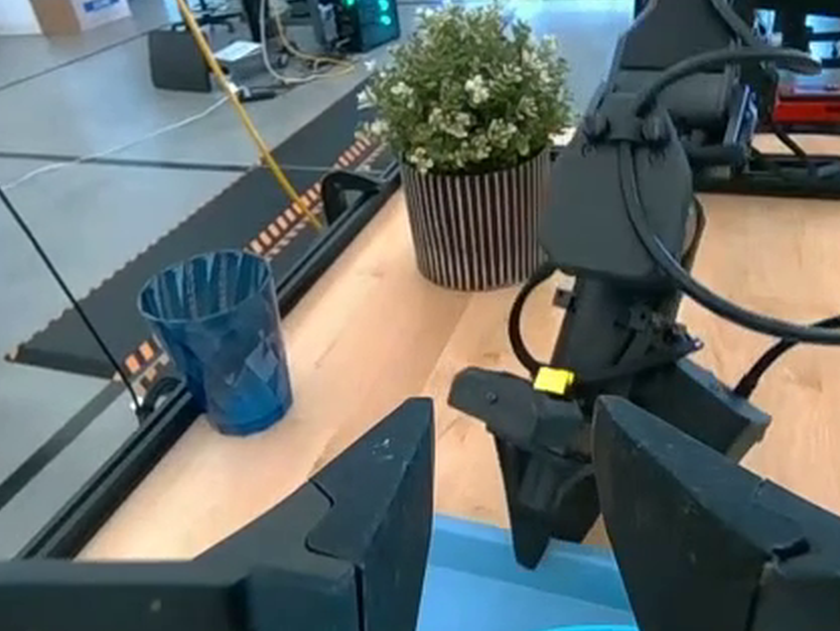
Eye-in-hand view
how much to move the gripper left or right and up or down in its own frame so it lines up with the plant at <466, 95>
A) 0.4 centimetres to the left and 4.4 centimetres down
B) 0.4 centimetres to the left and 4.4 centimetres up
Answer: B
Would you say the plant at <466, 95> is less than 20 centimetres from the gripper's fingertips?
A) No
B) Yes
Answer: A
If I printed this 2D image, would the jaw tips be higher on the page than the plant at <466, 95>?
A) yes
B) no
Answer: B
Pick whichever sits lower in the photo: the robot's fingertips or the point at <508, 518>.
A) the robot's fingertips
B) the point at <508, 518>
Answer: B
